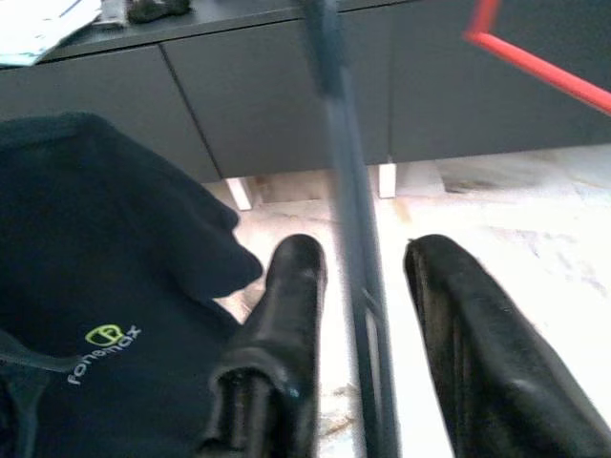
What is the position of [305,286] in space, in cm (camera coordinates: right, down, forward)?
(0.0, 1.2, 7.8)

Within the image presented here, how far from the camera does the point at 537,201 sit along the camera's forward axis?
39.12 inches

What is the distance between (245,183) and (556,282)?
803mm

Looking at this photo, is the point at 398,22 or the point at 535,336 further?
the point at 398,22

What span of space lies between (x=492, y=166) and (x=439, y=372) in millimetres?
1159

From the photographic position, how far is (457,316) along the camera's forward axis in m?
0.068

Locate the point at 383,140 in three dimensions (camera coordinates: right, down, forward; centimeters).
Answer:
(16.2, -17.7, 81.8)

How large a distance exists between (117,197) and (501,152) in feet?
2.563

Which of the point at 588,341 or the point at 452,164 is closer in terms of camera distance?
the point at 588,341

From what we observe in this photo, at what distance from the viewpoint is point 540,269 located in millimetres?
879

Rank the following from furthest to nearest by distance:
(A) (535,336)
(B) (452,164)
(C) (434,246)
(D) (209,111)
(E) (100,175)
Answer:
(B) (452,164)
(D) (209,111)
(E) (100,175)
(C) (434,246)
(A) (535,336)

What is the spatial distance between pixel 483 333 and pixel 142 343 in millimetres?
372

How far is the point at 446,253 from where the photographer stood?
0.084 m

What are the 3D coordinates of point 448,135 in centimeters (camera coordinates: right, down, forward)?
(29.5, -18.4, 80.4)

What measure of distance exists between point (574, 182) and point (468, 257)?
1148mm

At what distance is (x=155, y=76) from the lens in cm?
69.9

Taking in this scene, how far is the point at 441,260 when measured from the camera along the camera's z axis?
82mm

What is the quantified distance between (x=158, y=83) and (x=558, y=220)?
95.7 centimetres

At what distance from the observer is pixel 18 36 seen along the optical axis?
0.672 meters

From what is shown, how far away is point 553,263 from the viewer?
2.896 feet

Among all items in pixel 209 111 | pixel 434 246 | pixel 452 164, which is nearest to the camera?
pixel 434 246

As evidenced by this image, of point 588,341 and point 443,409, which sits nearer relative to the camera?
point 443,409

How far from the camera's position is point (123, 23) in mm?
682
